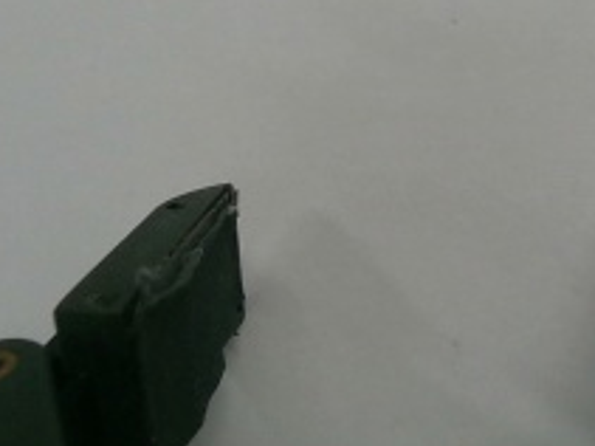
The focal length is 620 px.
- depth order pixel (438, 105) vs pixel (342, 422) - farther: pixel (438, 105)
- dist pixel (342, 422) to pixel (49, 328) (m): 0.052
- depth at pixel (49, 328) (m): 0.112
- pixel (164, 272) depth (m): 0.066
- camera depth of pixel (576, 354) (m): 0.095
